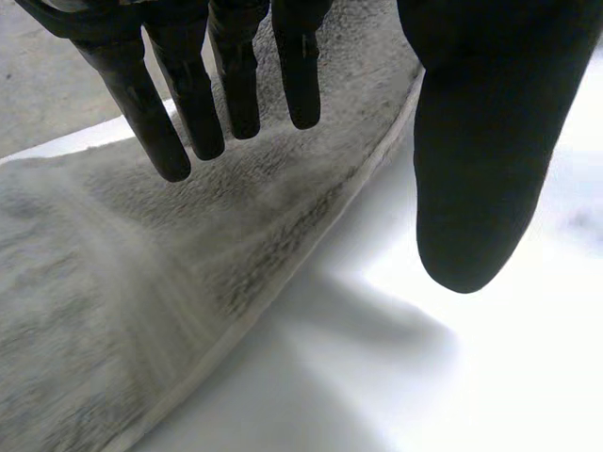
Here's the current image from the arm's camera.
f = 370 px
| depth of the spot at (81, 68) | 578 mm |
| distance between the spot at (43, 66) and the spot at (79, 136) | 108 mm |
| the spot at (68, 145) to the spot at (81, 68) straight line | 130 mm |
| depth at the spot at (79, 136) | 581 mm |
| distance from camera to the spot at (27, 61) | 539 mm |
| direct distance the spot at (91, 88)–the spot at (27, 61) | 85 mm |
